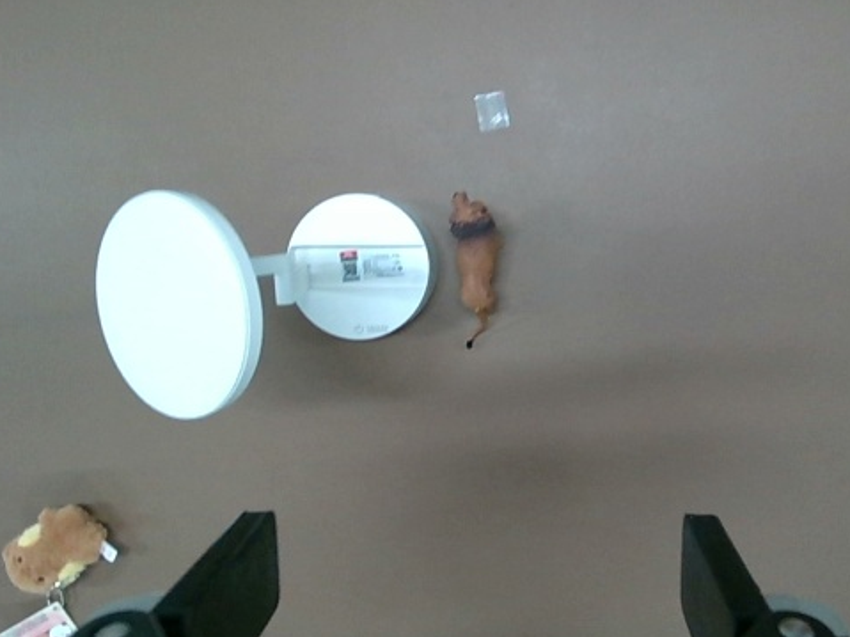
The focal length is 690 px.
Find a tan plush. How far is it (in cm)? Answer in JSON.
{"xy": [48, 556], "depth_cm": 58.0}
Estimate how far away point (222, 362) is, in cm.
33.9
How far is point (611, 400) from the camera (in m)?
0.579
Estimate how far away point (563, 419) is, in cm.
58.3
